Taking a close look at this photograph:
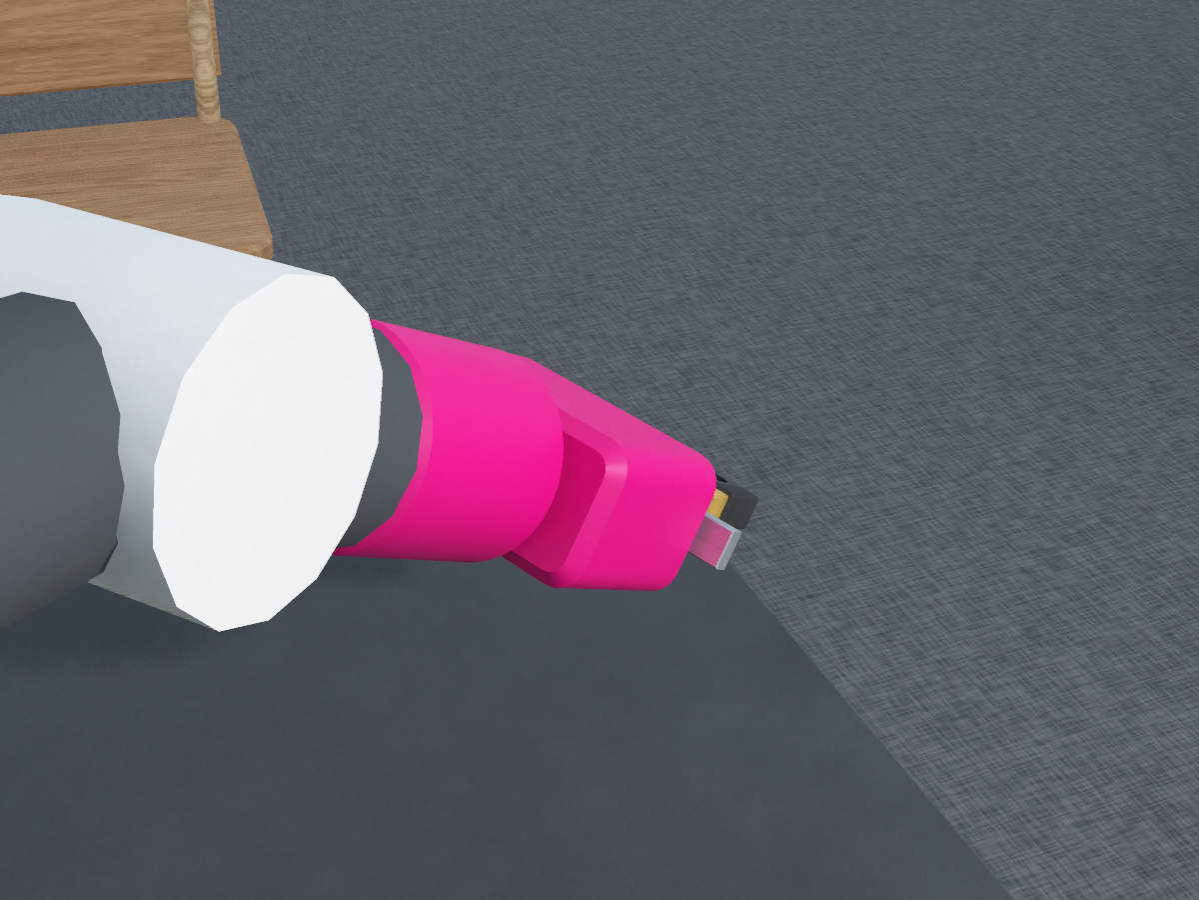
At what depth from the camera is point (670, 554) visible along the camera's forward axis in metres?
0.523

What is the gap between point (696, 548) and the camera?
0.534 meters

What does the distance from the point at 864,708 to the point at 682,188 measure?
146.4 cm

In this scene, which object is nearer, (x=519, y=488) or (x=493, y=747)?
(x=519, y=488)

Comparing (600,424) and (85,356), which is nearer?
(85,356)

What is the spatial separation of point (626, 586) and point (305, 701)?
229mm

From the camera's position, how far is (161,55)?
2117mm

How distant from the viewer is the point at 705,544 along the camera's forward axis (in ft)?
1.747

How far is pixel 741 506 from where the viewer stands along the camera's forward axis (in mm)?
604

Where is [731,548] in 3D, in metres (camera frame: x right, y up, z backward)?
(0.040, -0.030, -0.532)

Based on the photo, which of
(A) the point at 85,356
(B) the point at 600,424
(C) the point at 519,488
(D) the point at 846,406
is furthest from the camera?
(D) the point at 846,406

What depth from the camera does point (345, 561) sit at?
77.8 cm

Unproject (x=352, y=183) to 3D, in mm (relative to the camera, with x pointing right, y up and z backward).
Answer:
(-450, 485, -3177)

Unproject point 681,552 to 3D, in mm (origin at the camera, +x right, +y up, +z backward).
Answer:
(25, -31, -528)

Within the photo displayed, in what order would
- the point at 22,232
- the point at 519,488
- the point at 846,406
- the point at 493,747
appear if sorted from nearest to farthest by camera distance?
the point at 22,232, the point at 519,488, the point at 493,747, the point at 846,406

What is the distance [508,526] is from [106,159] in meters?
1.718

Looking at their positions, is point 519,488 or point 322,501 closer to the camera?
point 322,501

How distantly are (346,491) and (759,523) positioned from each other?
73.32 inches

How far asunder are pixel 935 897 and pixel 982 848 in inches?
46.94

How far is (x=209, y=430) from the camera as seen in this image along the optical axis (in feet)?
1.137

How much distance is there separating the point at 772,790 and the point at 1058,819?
4.013 feet

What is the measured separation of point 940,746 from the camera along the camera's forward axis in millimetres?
1875

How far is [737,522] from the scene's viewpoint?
23.91 inches
